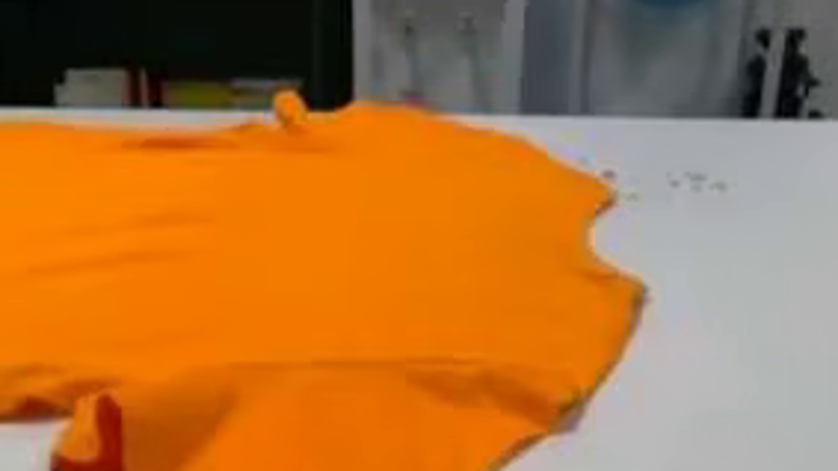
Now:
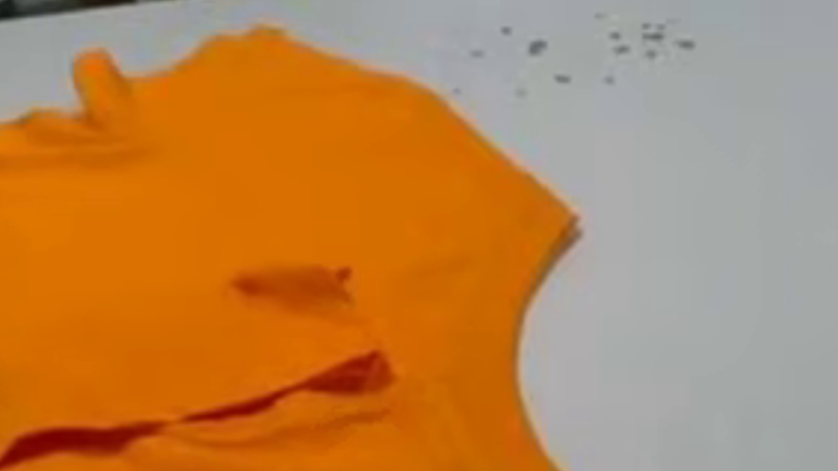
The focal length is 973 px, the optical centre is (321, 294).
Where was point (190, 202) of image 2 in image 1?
[363, 240]
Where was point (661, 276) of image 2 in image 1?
[718, 314]
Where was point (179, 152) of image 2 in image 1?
[343, 209]
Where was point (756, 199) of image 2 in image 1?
[780, 279]
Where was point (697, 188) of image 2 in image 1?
[738, 269]
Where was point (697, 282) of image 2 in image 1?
[743, 319]
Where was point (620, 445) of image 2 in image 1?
[702, 394]
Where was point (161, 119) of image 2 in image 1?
[323, 187]
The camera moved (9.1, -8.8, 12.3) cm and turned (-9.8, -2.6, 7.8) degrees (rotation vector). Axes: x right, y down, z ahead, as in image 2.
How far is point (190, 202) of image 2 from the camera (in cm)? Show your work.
Same point in image 1: (363, 240)
Lens distortion: small
Corrected for the turn = (363, 240) rotated by (9.8, 2.6, -7.8) degrees = (389, 61)
Disparity in x = 389 - 190 = 199 px
Pixels from centre = 389 - 321 = 68 px
Depth = (focal length * move right - pixels from centre * move ahead) / disparity = (973 * 9.1 - 68 * 12.3) / 199 = (8854.3 - 836.4) / 199 = 8017.9 / 199 = 40.3 cm
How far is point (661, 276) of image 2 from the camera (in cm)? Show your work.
Same point in image 1: (718, 314)
Lens distortion: small
Corrected for the turn = (718, 314) rotated by (9.8, 2.6, -7.8) degrees = (765, 86)
Disparity in y = 86 - 276 = -190 px
Pixels from centre = 86 - 294 = -208 px
Depth = (focal length * move down - pixels from centre * move ahead) / disparity = (973 * (-8.8) - (-208) * 12.3) / (-190) = (-8562.4 - (-2558.4)) / (-190) = -6004 / (-190) = 31.6 cm
